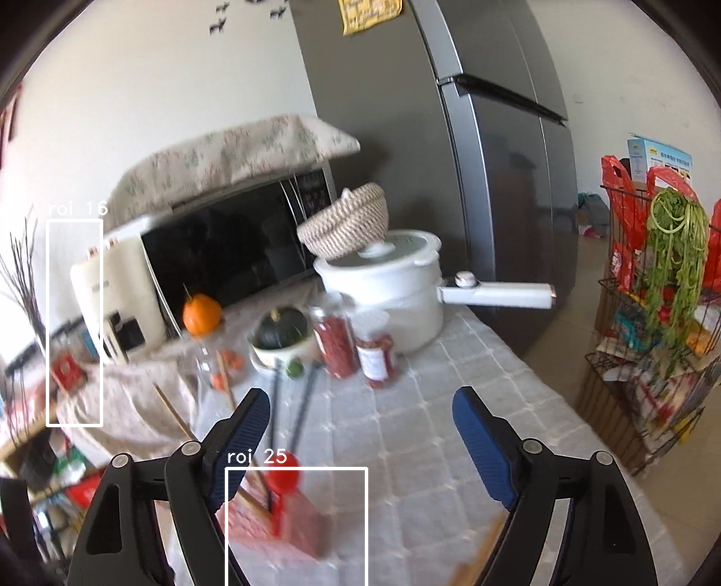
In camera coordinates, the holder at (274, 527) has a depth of 17.6 cm.
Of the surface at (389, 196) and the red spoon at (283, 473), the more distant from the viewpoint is the surface at (389, 196).
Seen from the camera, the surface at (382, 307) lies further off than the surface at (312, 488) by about 13.4 cm.
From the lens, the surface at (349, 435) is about 37.0 cm away.
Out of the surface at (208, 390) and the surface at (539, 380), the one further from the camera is the surface at (208, 390).
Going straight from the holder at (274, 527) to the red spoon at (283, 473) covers 7.1 cm.
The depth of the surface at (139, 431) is 47.7 cm.
